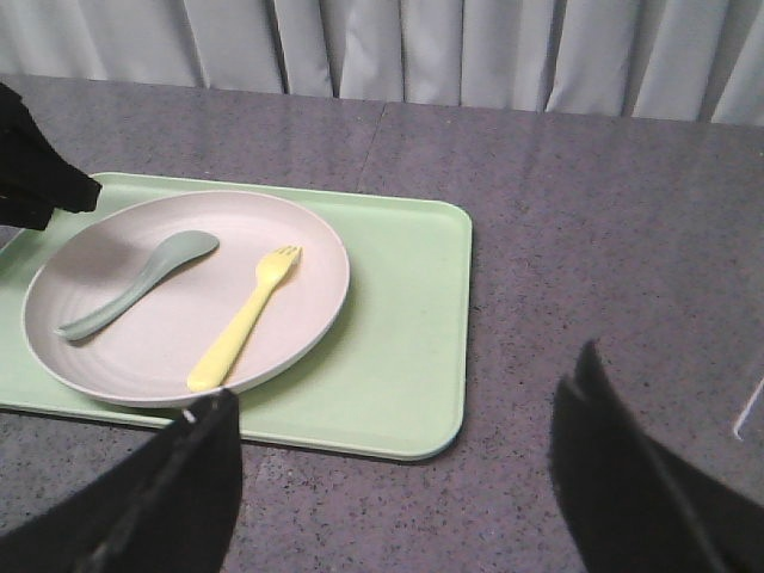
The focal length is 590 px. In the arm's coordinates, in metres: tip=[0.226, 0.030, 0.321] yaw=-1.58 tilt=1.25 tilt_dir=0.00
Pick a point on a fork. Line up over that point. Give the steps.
Fork: at (208, 375)
Spot straight below the gripper: below the picture
Error right in the picture ≈ -0.122 m
Error up in the picture ≈ 0.186 m
Picture right, in the arm's axes = (cos(yaw), sin(yaw)) = (cos(-1.58), sin(-1.58)) = (-0.009, -1.000)
Picture up, in the arm's axes = (-sin(yaw), cos(yaw)) = (1.000, -0.009)
Move = error right · picture right + error up · picture up = -0.122 · (-0.009, -1.000) + 0.186 · (1.000, -0.009) = (0.187, 0.120) m
New position = tip + move = (0.226, 0.030) + (0.187, 0.120) = (0.413, 0.150) m
Length of the move = √(0.187² + 0.120²) = 0.222 m
Lined up already (within 0.02 m)? 0.222 ≥ 0.02, so no
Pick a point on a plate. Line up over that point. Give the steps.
Plate: at (136, 363)
Spot straight below the gripper: below the picture
Error right in the picture ≈ -0.174 m
Error up in the picture ≈ 0.201 m
Picture right, in the arm's axes = (cos(yaw), sin(yaw)) = (cos(-1.58), sin(-1.58)) = (-0.009, -1.000)
Picture up, in the arm's axes = (-sin(yaw), cos(yaw)) = (1.000, -0.009)
Move = error right · picture right + error up · picture up = -0.174 · (-0.009, -1.000) + 0.201 · (1.000, -0.009) = (0.203, 0.172) m
New position = tip + move = (0.226, 0.030) + (0.203, 0.172) = (0.429, 0.202) m
Length of the move = √(0.203² + 0.172²) = 0.266 m
Lined up already (within 0.02 m)? 0.266 ≥ 0.02, so no
